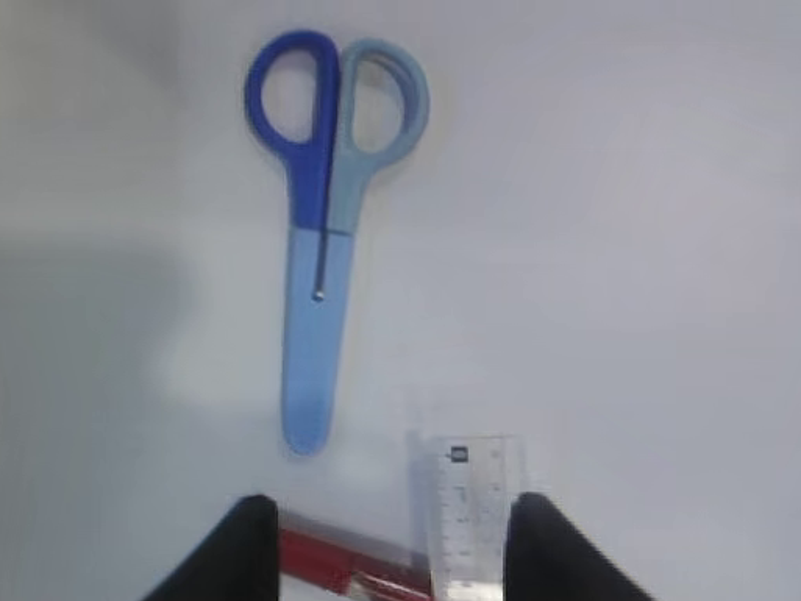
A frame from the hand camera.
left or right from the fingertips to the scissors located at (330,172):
Left.
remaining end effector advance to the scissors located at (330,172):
12.6 cm.
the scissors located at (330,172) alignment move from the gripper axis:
1.7 cm to the left, 4.0 cm up.
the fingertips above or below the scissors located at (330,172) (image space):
Below.
